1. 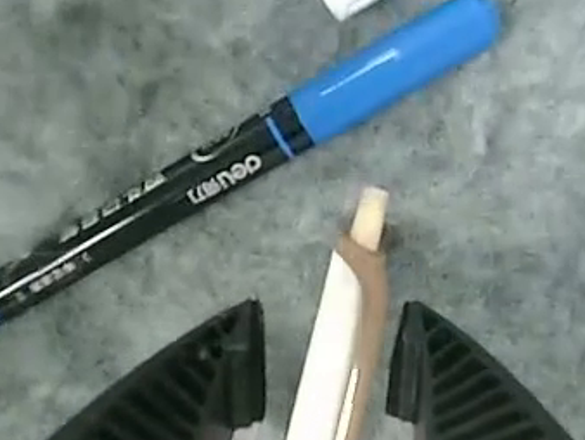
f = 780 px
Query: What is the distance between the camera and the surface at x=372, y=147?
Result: 15 cm
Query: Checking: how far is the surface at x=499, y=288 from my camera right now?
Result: 15 cm
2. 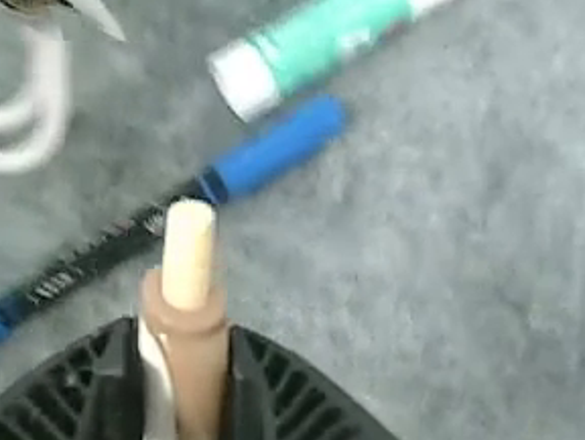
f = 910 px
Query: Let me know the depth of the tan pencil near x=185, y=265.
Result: 12 cm
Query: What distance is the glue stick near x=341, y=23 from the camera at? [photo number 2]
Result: 26 cm
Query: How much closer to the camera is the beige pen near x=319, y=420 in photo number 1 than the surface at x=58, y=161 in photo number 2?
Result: 13 cm
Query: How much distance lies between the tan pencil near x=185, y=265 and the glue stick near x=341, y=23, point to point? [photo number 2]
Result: 16 cm
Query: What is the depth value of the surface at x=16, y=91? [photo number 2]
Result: 28 cm
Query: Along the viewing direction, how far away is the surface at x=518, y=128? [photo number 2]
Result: 28 cm
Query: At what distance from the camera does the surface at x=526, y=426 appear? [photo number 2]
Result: 26 cm
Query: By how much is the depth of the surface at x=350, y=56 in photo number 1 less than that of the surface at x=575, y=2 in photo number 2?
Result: 15 cm
